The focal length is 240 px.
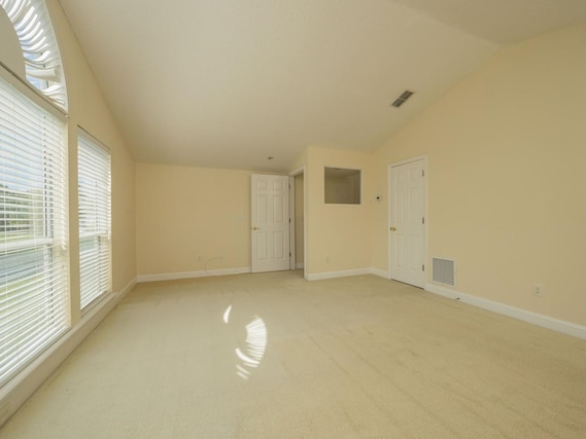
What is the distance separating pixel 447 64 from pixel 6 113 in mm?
4098

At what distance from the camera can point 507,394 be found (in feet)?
4.71

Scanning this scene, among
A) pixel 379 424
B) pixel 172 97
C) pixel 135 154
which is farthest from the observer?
pixel 135 154

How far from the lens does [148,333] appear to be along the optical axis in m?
2.43

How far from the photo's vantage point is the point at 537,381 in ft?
5.05

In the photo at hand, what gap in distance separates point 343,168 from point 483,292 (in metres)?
2.93

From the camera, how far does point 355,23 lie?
7.64 ft

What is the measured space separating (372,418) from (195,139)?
4101mm

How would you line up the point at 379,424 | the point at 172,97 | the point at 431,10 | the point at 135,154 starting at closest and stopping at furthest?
the point at 379,424, the point at 431,10, the point at 172,97, the point at 135,154

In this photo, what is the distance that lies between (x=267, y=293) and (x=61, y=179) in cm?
266

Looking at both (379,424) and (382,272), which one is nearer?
(379,424)

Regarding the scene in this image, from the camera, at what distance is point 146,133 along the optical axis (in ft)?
12.1

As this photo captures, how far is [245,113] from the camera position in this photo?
341 centimetres

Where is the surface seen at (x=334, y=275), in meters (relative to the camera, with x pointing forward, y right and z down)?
(4.48, 0.80, 1.06)

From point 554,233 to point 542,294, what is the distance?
653 mm

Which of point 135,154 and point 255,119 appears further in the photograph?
point 135,154

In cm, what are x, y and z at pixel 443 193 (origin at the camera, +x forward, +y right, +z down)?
(339, 223, -38)

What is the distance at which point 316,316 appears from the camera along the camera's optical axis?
275 cm

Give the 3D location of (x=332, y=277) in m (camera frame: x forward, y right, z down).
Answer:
(4.47, 0.76, 1.10)

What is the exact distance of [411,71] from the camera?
9.51ft

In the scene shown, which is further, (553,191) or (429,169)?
(429,169)

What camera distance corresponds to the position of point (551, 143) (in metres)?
2.34

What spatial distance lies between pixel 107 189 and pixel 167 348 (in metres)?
2.23
